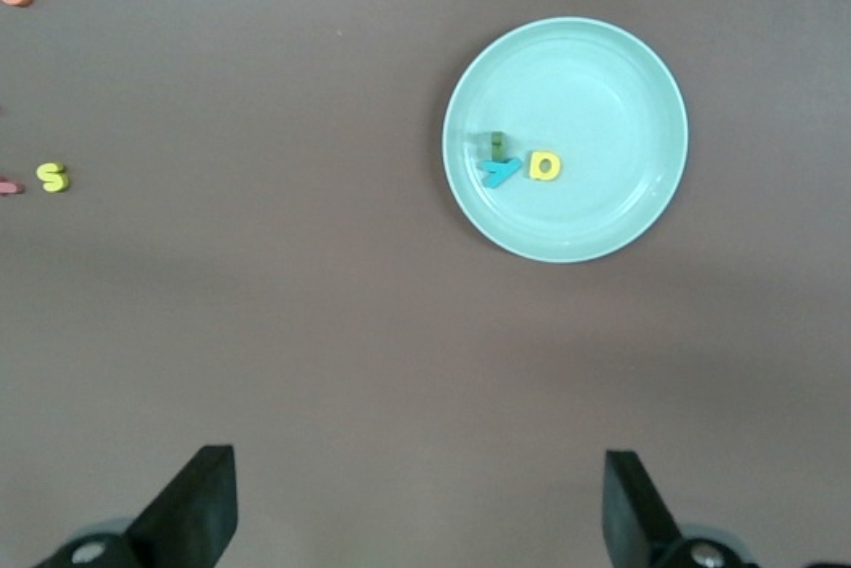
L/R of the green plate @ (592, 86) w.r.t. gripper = Right.
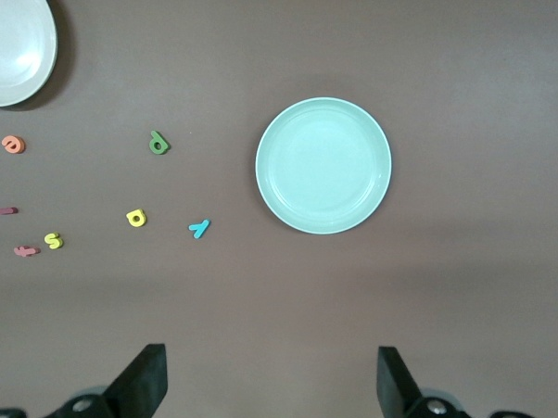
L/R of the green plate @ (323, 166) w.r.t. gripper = Right.
